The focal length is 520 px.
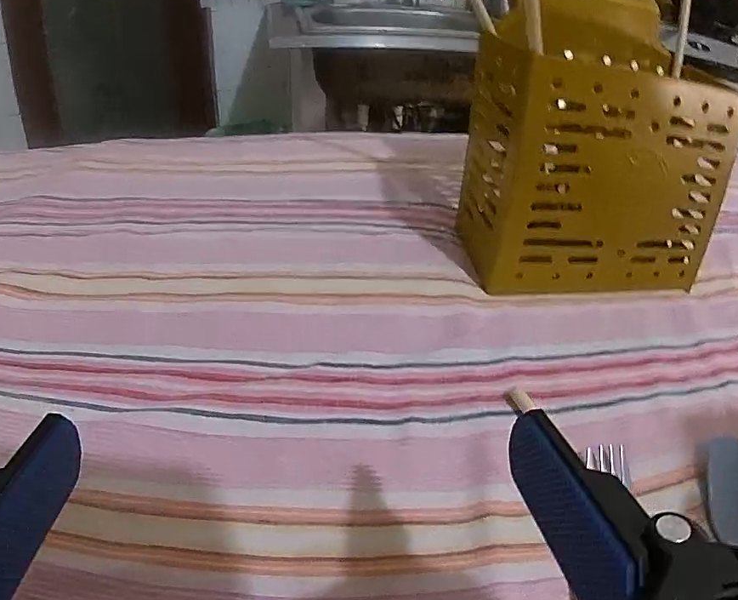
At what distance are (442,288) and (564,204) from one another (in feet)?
0.255

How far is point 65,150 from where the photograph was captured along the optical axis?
38.9 centimetres

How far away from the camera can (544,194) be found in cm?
24.7

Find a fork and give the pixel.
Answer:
[607,461]

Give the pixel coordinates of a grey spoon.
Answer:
[735, 500]

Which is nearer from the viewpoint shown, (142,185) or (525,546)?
(525,546)

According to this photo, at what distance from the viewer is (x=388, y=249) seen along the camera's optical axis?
29.9 centimetres

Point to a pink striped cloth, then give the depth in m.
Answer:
(207, 282), 0.262 m

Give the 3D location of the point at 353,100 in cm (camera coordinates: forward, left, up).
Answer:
(107.5, 2.6, 42.8)

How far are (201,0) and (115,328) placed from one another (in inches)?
54.70

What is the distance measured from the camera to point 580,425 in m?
0.208

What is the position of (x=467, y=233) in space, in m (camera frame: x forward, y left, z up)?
(0.311, -0.059, 0.039)

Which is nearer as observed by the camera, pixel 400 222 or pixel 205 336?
pixel 205 336

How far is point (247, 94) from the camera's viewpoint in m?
1.447

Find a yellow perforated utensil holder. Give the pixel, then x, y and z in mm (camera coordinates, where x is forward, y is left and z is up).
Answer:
[598,180], at (245, -118, 58)

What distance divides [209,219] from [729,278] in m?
0.352

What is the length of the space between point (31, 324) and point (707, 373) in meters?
0.347

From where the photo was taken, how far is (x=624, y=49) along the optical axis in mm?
277

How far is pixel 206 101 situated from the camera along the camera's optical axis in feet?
4.766

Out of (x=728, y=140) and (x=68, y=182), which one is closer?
(x=728, y=140)

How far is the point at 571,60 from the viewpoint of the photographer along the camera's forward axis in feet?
0.675
